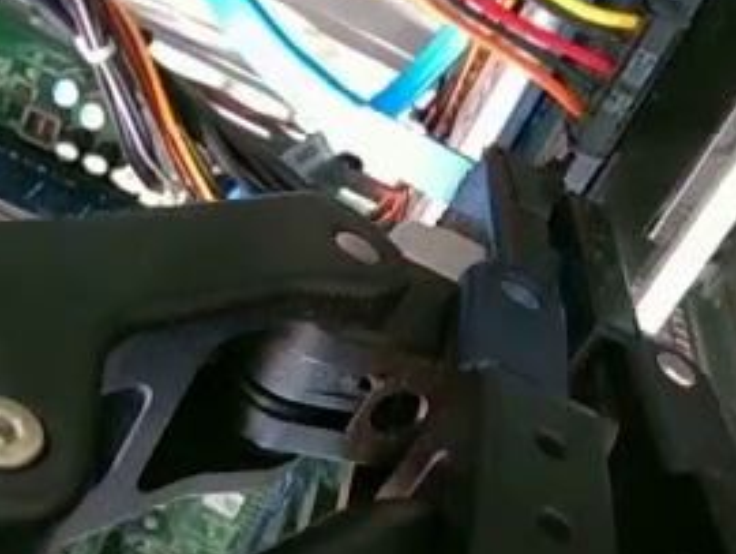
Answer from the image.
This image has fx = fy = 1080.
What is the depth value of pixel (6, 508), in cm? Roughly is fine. Roughly 7 centimeters.
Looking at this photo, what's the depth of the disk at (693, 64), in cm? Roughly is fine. Roughly 16 centimeters.
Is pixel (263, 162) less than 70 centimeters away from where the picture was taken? Yep.
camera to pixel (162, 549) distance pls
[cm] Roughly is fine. Roughly 41 centimeters.
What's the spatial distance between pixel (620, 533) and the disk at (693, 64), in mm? Roughly 80 millimeters.
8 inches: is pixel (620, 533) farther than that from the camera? Nope.
